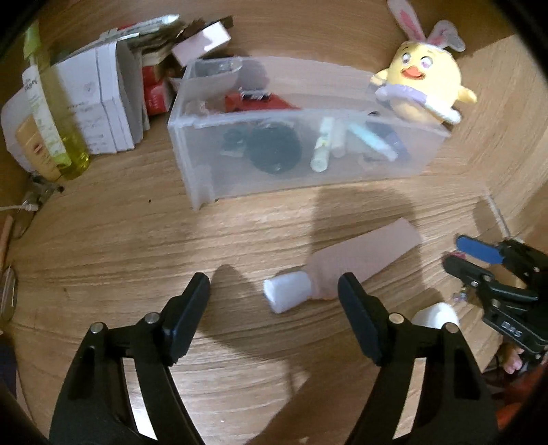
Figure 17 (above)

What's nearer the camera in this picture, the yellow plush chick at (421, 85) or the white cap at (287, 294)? The white cap, it seems.
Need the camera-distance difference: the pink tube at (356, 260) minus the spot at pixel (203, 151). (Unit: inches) About 0.9 inches further away.
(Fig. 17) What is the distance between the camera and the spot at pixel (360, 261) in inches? That's 5.4 inches.
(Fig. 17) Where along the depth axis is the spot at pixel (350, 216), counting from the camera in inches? The depth is 6.6 inches.
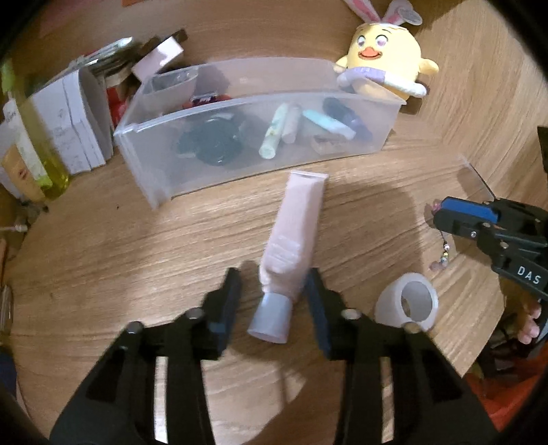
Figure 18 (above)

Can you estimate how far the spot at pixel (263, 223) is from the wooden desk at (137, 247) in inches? ~4.0 inches
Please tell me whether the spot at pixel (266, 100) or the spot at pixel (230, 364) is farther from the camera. That's the spot at pixel (266, 100).
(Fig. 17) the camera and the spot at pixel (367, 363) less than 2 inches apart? no
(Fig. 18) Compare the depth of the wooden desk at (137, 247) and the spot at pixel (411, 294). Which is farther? It's the wooden desk at (137, 247).
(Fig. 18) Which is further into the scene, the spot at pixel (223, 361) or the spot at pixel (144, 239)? The spot at pixel (144, 239) is further away.
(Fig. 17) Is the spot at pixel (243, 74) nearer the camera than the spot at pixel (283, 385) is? no
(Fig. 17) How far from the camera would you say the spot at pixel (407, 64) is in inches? Depth: 9.1 inches.
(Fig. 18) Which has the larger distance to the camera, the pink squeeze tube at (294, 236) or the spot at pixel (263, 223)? The spot at pixel (263, 223), by depth.
